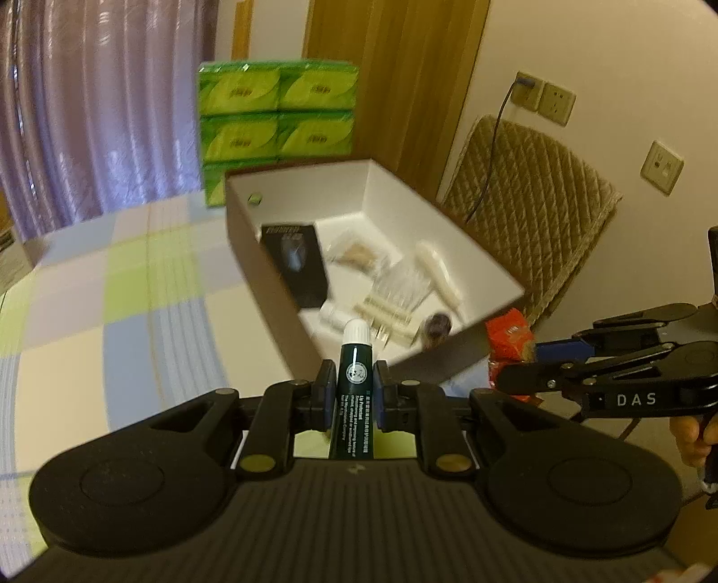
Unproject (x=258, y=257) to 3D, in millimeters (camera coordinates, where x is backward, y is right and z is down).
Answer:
(-329, -99, -30)

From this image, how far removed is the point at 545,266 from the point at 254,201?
0.65 m

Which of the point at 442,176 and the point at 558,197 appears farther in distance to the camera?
the point at 442,176

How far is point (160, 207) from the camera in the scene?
1.752 ft

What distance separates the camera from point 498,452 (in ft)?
0.22

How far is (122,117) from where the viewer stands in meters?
0.95

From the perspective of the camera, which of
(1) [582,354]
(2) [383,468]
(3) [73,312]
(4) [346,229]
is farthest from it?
(4) [346,229]

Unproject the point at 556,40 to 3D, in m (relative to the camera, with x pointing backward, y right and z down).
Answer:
(-0.532, 0.479, -0.595)

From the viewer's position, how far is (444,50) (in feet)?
2.18

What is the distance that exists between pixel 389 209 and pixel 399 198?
0.107ft

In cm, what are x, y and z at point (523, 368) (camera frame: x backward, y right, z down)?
(-18.0, 10.0, 4.9)

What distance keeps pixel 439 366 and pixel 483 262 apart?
15.6 centimetres

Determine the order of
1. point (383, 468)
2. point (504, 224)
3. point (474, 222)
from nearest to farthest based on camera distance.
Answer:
point (383, 468) → point (504, 224) → point (474, 222)

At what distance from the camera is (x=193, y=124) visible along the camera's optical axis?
1.13 metres

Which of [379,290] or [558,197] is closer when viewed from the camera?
[379,290]

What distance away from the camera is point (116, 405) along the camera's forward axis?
27.1 cm

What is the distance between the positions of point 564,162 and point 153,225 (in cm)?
84.4

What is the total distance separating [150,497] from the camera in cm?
4.3

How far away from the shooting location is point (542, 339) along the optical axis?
84.8 centimetres

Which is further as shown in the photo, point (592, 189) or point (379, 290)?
point (592, 189)

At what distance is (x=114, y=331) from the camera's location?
13.16 inches

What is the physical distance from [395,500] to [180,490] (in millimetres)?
39

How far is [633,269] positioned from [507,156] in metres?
0.42
